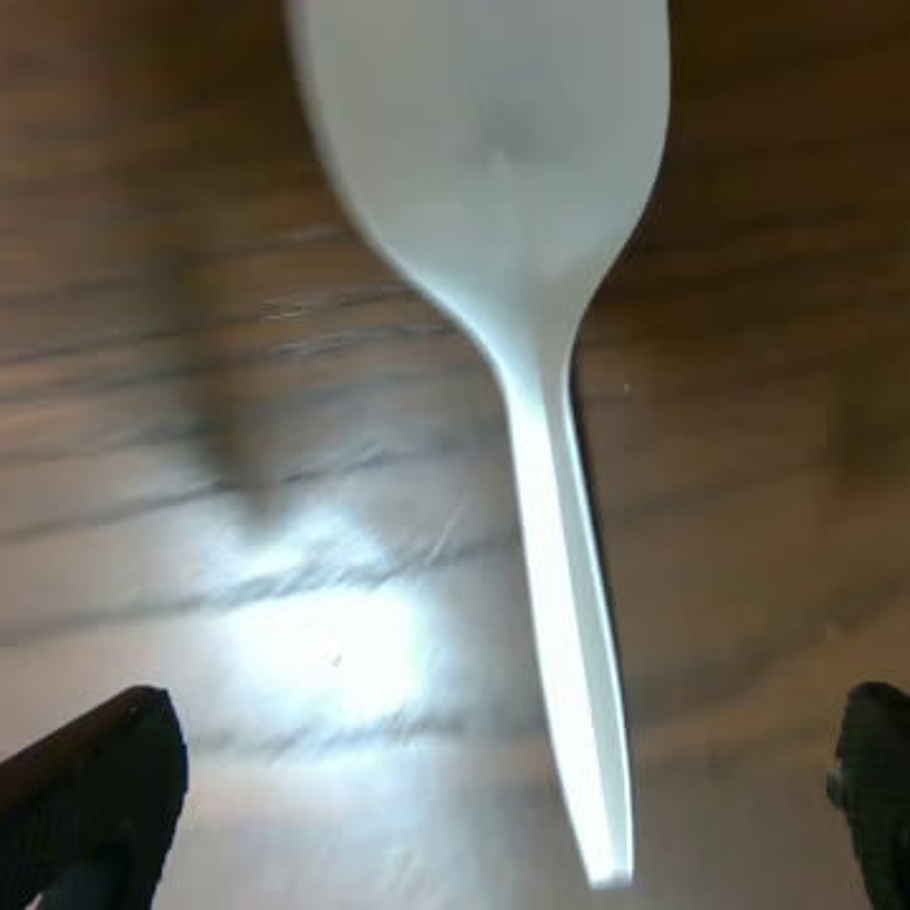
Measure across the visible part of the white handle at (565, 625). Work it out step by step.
Physical size ≈ 1.1 cm
Opposite edges: (533, 631), (608, 619)
Size in pixels = sqrt((608 - 533)^2 + (631 - 619)^2) = 76 px
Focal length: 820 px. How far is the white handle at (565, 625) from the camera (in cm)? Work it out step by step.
Distance = focal length * physical size / size in pixels = 820 * 1.1 / 76 = 11.9 cm
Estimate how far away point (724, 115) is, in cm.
9.7
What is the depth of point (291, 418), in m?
0.110
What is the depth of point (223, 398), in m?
0.108
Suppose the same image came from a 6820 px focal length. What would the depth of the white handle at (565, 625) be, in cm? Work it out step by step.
Distance = focal length * physical size / size in pixels = 6820 * 1.1 / 76 = 98.7 cm
